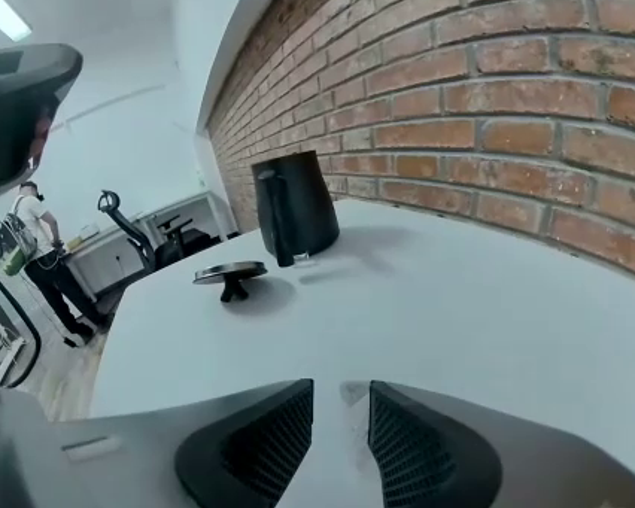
Of the point at (282, 194) and the tea bag at (352, 392), which has the smaller depth?
tea bag at (352, 392)

Depth of the point at (541, 216) from the viewer in meters? Digits only.
0.233

How far is the point at (345, 234) from me, looking through this camera in meters? Digits only.
0.400

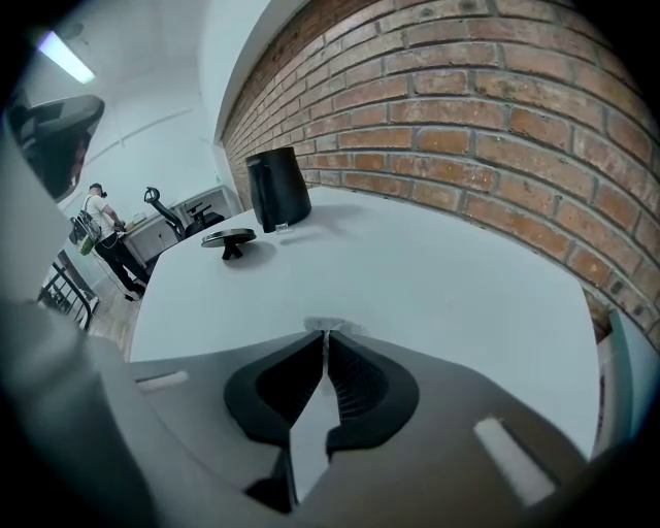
Of the point at (394, 273) and the point at (261, 124), which has the smaller depth?
point at (394, 273)

Depth of the point at (310, 191) from the viewer in meters? Digits only.
0.540

How far is the point at (211, 174) from me, looking through this camera in meters? Digits only.
2.016

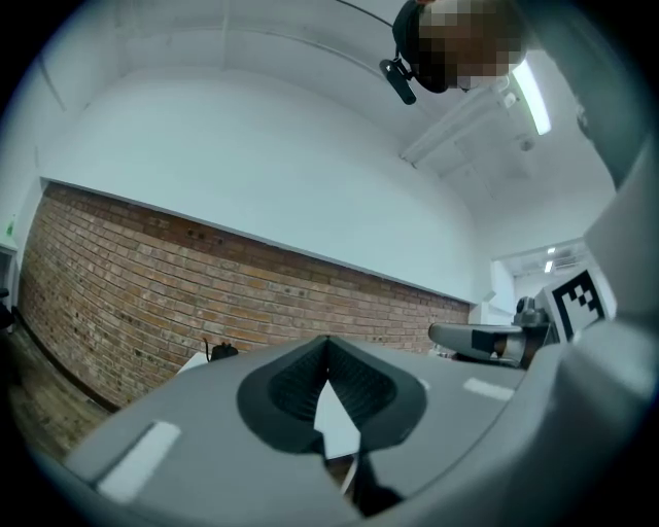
Of the point at (444, 163) and the teapot at (219, 351), which has the smaller depth?
teapot at (219, 351)

Depth of the point at (353, 182) from the viewer in meters? Digits only.
1.043

How far is the point at (361, 178) from me, looking through this camera in meters? Digits only.
1.087

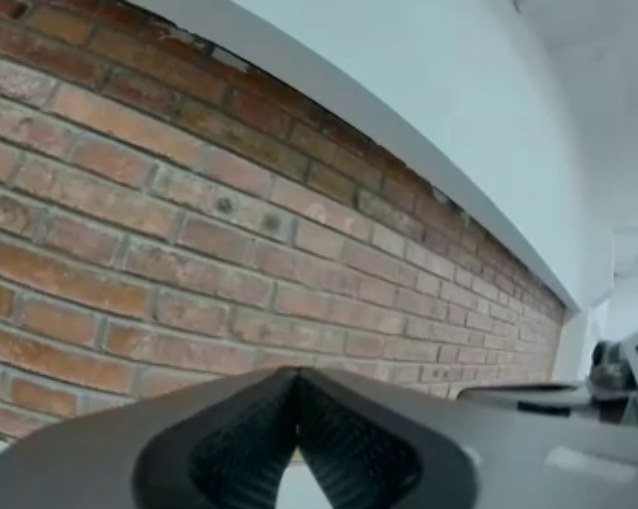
Of the brick wall at (75, 207) and the point at (549, 166), which has the smaller depth?
brick wall at (75, 207)

Depth of the point at (431, 429) from the viewer in meters? Digits only.
0.063

How far is the point at (110, 329) from me, looking through this camera in meters? Digits only.
0.324

